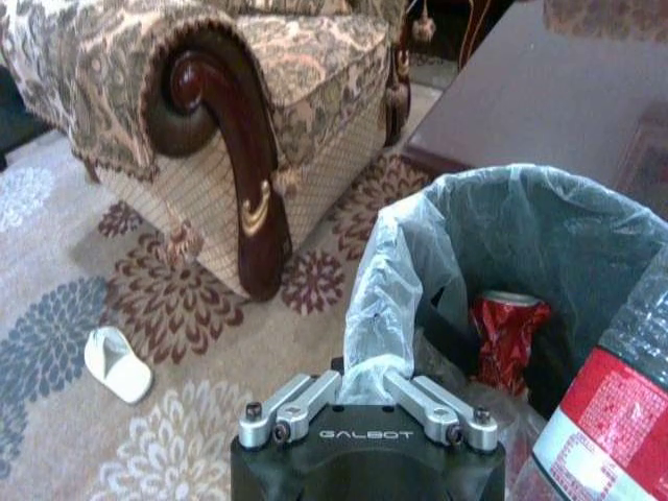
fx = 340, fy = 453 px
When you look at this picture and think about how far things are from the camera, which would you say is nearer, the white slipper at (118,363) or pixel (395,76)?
The white slipper at (118,363) is closer.
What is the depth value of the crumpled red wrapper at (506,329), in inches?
The camera is 11.1 inches from the crumpled red wrapper at (506,329).
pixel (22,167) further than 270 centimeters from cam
nope
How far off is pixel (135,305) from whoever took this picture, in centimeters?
Roughly 121.5 centimeters.
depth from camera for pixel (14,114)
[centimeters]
It's 188.1 centimeters away.
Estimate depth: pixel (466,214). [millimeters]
268 millimeters from the camera.
